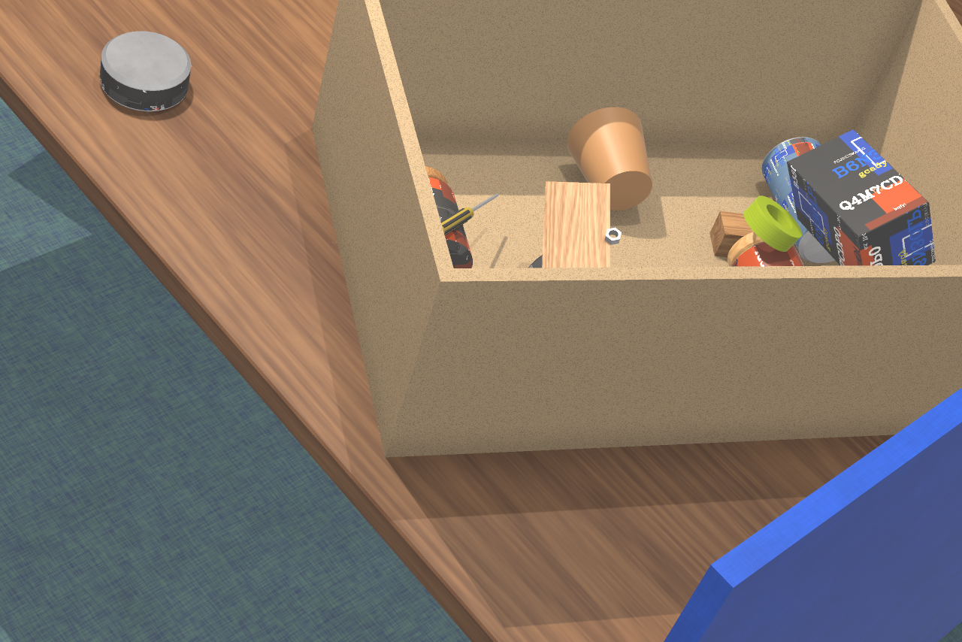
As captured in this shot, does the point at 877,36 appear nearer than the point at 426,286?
No

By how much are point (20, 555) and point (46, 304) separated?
417 millimetres

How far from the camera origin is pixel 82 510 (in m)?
2.100

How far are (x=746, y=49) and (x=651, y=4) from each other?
0.131 metres

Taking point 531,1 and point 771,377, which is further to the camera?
point 531,1

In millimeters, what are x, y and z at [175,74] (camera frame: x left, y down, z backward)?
(292, -236, -1563)

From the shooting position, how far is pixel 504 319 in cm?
125.6

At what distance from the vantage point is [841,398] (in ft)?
4.758

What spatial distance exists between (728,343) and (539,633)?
284 mm

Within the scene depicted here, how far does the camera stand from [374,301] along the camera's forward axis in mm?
1389

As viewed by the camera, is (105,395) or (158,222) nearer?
(158,222)

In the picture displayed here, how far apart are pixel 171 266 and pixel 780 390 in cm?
54.6

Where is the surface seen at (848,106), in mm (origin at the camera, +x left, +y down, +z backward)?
(-391, -228, -1738)

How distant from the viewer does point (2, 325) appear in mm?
2265

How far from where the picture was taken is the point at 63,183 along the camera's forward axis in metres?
2.467

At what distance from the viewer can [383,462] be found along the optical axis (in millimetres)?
1361

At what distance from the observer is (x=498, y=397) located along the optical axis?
1.334m
